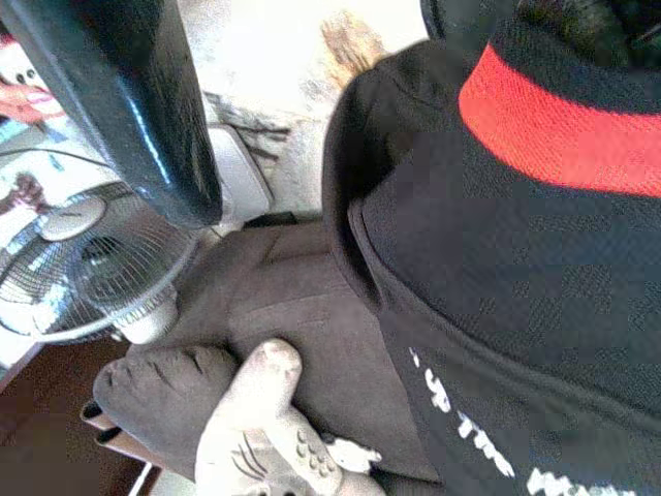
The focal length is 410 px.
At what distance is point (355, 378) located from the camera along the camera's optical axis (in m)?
0.571

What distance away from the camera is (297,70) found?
70.0 cm

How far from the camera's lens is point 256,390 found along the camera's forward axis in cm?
56.6

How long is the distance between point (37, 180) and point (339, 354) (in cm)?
100.3

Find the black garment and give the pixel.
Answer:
(516, 258)

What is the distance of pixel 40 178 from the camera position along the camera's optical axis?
1.080m

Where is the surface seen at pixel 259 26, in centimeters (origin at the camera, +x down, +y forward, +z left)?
(-38.1, 67.9, 12.0)

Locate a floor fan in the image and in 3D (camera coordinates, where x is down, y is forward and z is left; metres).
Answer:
[84,275], at (0.032, 0.586, 0.358)

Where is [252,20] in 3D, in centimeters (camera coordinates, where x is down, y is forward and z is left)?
(-39.1, 67.9, 13.2)

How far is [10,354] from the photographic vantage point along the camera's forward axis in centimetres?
99.1

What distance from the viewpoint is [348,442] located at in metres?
0.673

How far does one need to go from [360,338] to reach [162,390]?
1.000 feet

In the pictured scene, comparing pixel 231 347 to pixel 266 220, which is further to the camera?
pixel 266 220

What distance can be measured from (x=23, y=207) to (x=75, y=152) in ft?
0.778

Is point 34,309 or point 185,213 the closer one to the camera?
point 185,213

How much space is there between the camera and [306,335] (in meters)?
0.584

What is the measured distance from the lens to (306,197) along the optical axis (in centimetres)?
85.9

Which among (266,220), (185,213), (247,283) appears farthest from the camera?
(266,220)

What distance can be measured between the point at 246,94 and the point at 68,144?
0.516 metres
